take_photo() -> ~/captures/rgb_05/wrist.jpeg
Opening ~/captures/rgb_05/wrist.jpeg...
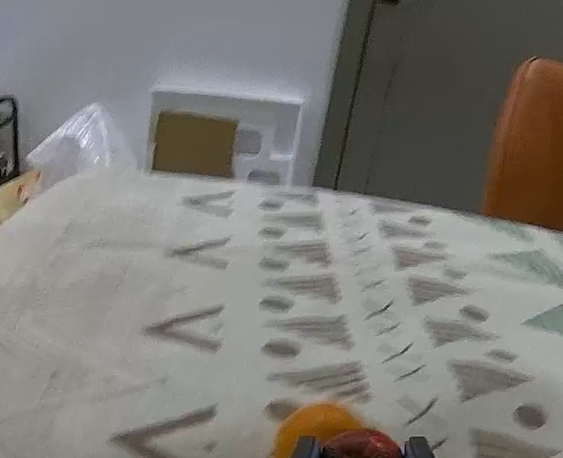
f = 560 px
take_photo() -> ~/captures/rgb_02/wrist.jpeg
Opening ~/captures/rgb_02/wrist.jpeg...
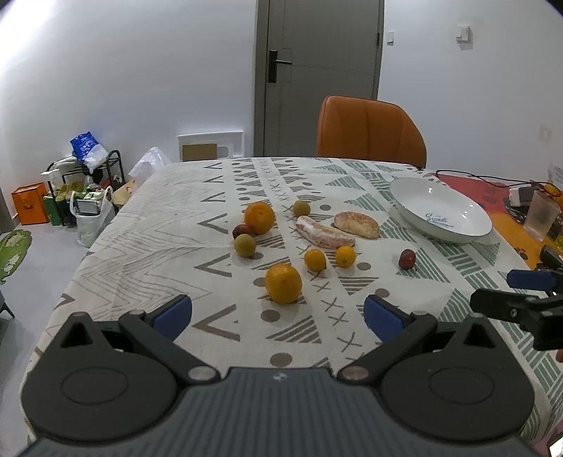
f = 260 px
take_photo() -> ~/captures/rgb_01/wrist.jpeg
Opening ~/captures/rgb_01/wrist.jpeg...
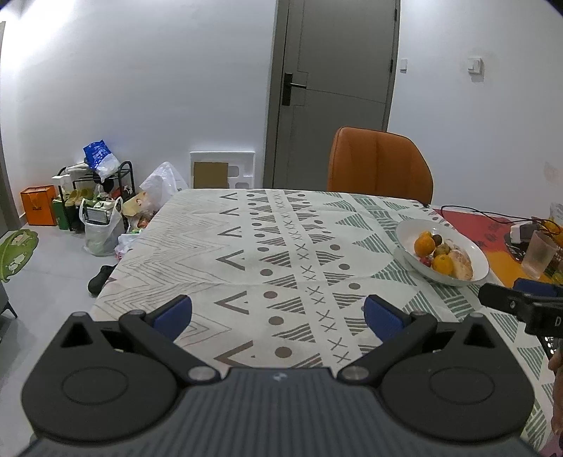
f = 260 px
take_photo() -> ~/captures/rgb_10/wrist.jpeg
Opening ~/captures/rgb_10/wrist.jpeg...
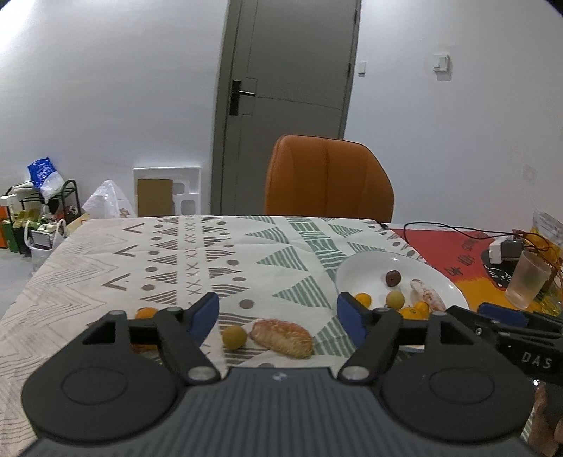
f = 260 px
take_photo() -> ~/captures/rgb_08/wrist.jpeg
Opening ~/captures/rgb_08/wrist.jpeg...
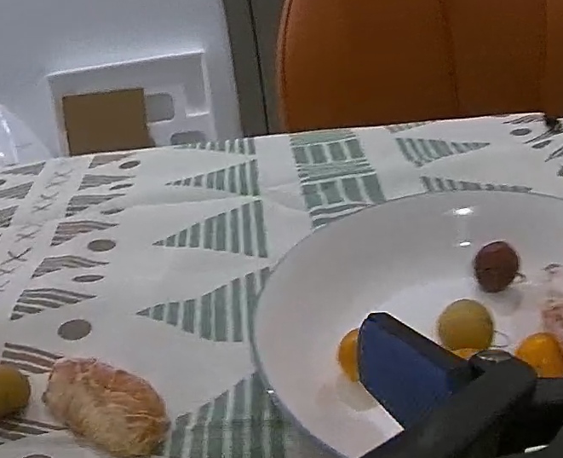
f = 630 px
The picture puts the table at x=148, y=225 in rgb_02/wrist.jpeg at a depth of 1.2 ft.
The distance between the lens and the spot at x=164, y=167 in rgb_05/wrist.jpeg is 5.5 ft.
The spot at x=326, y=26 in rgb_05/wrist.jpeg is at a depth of 5.1 ft.
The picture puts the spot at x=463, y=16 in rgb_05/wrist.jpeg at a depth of 4.9 ft.
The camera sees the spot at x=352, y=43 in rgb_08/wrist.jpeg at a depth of 2.4 ft.
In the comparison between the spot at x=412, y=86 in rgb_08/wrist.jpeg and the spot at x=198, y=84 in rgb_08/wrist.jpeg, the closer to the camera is the spot at x=412, y=86 in rgb_08/wrist.jpeg.
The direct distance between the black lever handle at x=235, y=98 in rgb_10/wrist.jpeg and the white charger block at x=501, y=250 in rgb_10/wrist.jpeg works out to 5.1 ft.
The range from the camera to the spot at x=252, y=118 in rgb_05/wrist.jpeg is 5.4 ft.
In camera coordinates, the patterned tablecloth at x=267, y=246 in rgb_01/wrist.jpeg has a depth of 1.4 ft.
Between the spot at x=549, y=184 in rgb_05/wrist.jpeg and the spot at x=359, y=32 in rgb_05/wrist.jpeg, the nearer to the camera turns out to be the spot at x=549, y=184 in rgb_05/wrist.jpeg.
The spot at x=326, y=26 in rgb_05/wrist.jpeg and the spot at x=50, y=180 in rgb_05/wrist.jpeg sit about 3.0 ft from each other.
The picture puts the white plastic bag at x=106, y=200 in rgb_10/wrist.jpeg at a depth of 4.3 ft.
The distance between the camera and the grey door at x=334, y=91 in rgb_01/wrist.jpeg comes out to 5.2 ft.
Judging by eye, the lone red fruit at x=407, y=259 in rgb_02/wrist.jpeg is 1.0 ft from the camera.
